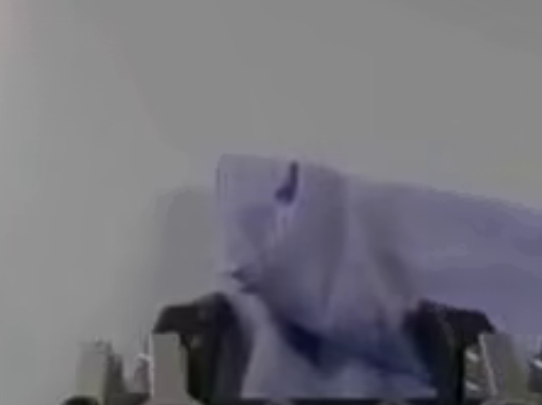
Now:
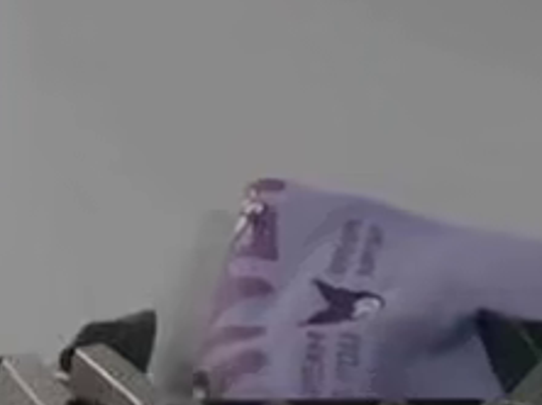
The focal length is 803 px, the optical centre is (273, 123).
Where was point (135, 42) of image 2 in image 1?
out of view
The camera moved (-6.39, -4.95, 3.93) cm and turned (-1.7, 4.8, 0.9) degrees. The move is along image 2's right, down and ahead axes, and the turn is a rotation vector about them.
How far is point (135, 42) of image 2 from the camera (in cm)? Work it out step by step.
Match in image 1: out of view, so can't triangulate
Estimated depth: about 40.1 cm
